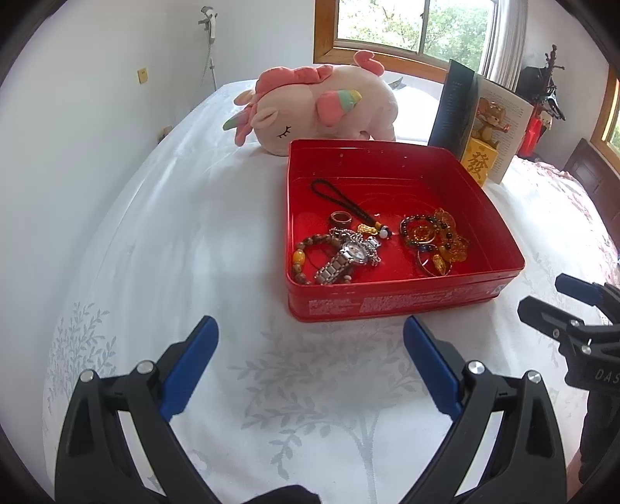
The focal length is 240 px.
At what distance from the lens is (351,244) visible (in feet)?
0.835

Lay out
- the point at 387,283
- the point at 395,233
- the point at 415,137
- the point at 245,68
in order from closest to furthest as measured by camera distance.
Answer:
the point at 387,283, the point at 395,233, the point at 415,137, the point at 245,68

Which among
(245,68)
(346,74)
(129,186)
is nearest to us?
(346,74)

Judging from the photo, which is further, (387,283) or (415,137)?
(415,137)

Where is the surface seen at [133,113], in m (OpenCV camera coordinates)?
(-0.958, -0.768, 0.838)

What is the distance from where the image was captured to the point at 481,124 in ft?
1.006

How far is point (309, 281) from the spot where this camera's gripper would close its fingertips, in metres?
0.109

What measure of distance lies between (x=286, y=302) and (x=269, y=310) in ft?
0.060

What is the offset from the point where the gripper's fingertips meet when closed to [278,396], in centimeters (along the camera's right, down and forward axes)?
(-2.8, 8.6, 4.7)

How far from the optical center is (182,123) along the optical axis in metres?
0.557

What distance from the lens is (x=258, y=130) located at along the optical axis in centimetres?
34.3

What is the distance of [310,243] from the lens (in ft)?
0.875

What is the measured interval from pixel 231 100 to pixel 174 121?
3.136 ft

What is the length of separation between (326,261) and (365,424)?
171 mm

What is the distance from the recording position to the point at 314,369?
19.2 cm

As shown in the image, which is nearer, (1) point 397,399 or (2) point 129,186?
(1) point 397,399

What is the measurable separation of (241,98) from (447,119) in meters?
0.347

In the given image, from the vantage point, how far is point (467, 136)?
28.8 cm

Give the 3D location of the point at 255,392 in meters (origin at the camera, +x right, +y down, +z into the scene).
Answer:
(-0.048, 0.119, 0.179)

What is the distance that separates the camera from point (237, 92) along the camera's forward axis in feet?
2.403

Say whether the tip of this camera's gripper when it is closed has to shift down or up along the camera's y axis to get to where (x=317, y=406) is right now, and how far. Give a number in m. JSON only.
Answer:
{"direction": "down", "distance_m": 0.092}

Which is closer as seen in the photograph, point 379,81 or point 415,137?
point 379,81

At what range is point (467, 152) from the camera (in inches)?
13.41

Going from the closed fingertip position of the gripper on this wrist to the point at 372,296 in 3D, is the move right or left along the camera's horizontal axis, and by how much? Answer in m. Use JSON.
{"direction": "right", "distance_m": 0.049}

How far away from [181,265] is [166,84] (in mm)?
1539

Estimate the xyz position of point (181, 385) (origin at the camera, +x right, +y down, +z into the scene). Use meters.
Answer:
(-0.048, 0.049, 0.069)

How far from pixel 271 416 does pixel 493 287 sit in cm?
24.9
